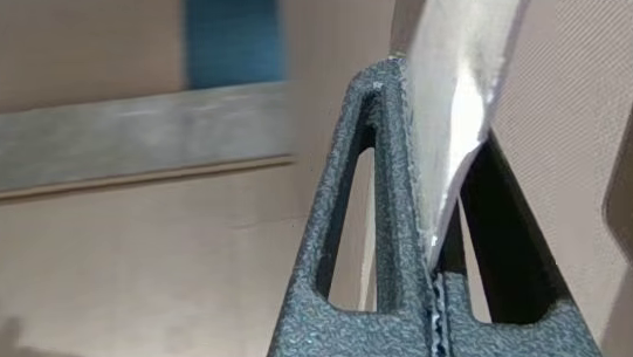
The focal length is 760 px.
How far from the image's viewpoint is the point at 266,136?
1.45 metres

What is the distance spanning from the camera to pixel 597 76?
20.7cm

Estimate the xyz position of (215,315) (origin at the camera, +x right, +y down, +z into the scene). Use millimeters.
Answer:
(-154, 207, 1178)

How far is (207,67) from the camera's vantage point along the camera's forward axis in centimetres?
162.7

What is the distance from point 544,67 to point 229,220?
1.10 metres

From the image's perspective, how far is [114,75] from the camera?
64.25 inches

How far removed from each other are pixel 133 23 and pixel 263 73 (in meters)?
0.39

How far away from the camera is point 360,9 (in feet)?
1.69

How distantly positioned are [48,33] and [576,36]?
1.74m

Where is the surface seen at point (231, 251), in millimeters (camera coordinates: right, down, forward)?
(-142, 117, 1264)

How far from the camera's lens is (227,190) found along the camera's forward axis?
1360mm

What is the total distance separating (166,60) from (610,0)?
1538 millimetres

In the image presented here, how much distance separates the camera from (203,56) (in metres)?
1.66

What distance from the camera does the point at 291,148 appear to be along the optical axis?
1.29 m

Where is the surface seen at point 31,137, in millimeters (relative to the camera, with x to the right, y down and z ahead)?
(-560, -82, 1492)

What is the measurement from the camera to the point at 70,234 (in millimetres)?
1324
